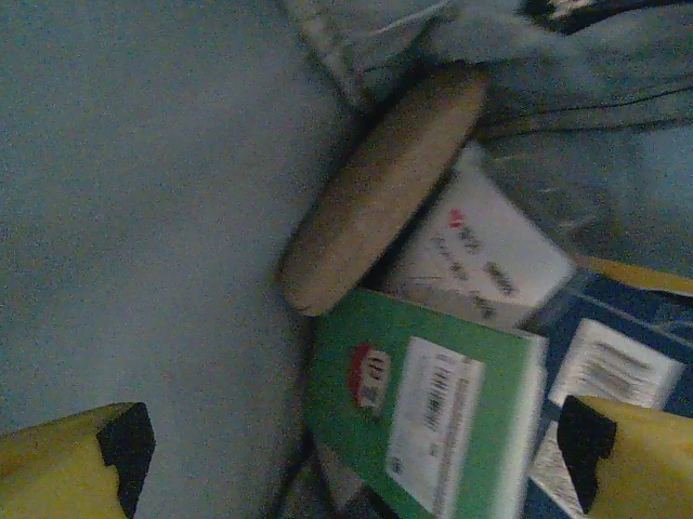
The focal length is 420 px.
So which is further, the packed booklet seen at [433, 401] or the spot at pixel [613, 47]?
the packed booklet seen at [433, 401]
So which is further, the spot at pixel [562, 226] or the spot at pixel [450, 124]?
the spot at pixel [450, 124]
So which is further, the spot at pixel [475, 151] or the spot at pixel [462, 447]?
the spot at pixel [475, 151]
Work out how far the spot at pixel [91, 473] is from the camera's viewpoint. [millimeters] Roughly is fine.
74mm
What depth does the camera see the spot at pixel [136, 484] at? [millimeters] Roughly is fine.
89mm
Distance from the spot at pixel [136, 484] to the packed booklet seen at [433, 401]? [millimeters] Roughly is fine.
104mm
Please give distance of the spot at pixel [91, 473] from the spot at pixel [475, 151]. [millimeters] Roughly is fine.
168mm
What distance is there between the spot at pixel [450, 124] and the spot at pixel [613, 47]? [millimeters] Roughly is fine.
62mm
